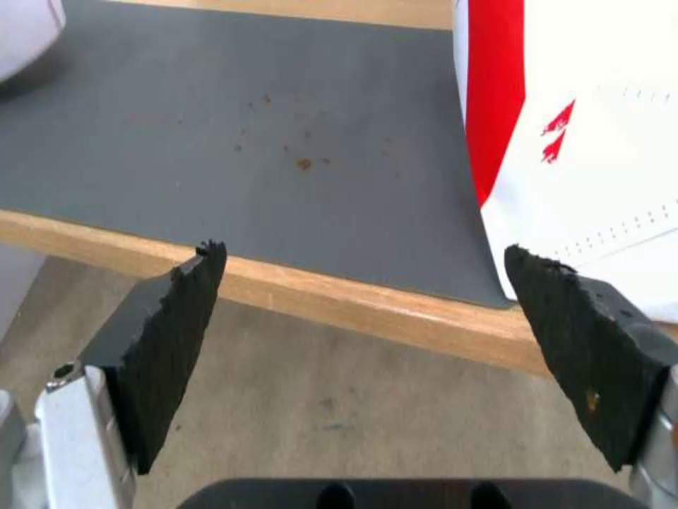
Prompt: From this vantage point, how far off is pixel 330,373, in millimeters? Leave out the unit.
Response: 1015

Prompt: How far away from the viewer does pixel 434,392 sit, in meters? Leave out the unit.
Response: 0.992

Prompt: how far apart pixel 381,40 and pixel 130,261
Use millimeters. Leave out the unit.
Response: 392

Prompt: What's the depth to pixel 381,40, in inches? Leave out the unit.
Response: 19.4

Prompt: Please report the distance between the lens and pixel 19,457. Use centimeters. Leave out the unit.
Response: 7.1

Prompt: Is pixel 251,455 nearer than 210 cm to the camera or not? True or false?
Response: True.

